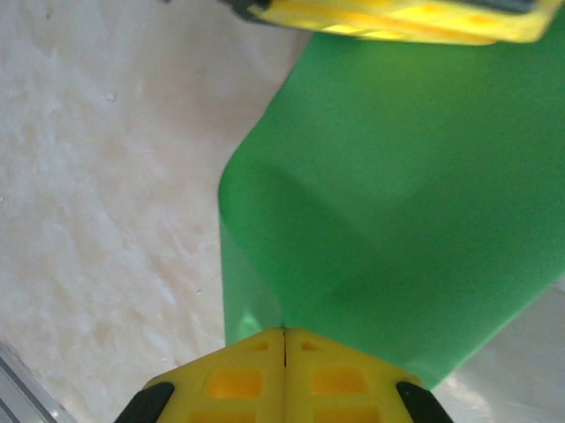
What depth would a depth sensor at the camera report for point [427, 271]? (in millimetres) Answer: 104 millimeters
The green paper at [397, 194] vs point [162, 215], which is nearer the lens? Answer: the green paper at [397, 194]
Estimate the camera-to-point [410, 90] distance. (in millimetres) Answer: 100 millimeters
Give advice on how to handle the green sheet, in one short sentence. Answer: Grip it lightly near the edge so it doesn't crease or tear.
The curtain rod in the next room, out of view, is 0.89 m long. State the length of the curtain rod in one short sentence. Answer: The curtain rod is 0.89 m long.
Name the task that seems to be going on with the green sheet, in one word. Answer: Folding
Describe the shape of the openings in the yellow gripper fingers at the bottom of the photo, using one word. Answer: Rectangular
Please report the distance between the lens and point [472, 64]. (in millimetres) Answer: 93 millimeters
